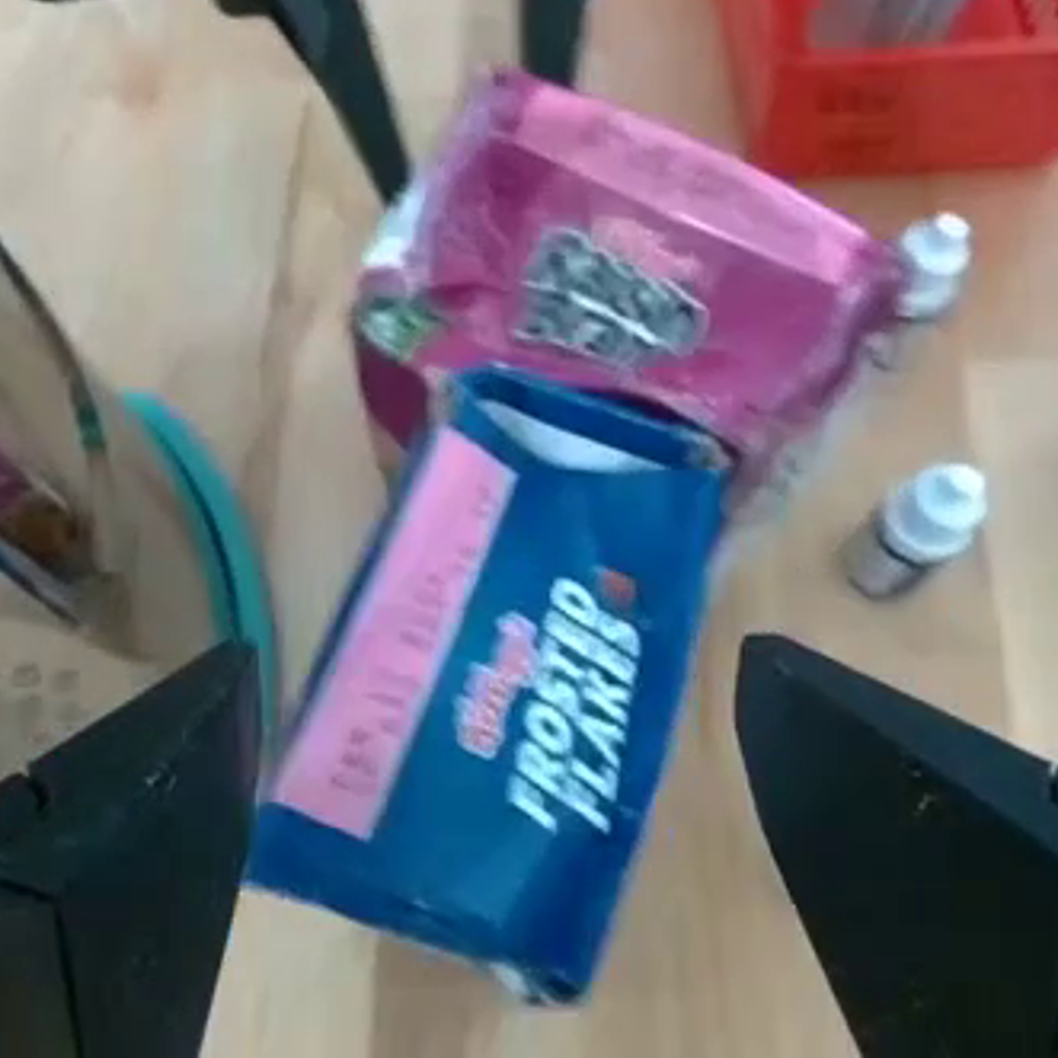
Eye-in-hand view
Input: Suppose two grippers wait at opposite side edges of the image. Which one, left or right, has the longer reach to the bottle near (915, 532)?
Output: left
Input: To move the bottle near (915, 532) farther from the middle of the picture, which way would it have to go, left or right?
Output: right
